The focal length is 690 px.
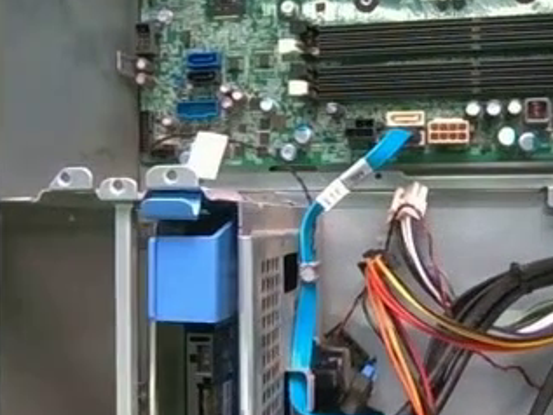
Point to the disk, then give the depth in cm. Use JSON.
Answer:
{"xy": [196, 398], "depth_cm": 22.0}

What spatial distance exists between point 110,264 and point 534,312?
0.686ft

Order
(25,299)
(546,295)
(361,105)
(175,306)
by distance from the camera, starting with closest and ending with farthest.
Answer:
1. (175,306)
2. (25,299)
3. (546,295)
4. (361,105)

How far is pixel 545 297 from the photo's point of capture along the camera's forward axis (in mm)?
325

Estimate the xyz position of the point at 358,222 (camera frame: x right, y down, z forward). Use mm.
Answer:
(43, 8, 357)

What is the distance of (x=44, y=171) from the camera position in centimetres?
29.7

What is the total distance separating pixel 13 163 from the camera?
27.6 cm

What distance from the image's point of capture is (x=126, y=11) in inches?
14.53

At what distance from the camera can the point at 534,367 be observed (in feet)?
1.11

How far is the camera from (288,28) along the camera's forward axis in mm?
357

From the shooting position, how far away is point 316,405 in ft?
1.05

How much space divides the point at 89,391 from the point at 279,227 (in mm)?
131

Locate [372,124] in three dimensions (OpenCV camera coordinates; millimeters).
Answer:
(47, -40, 335)

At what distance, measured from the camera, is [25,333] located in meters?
0.28

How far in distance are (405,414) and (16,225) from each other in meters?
0.17

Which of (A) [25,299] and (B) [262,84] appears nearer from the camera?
(A) [25,299]

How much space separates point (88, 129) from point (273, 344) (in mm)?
145

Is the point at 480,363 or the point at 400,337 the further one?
the point at 480,363
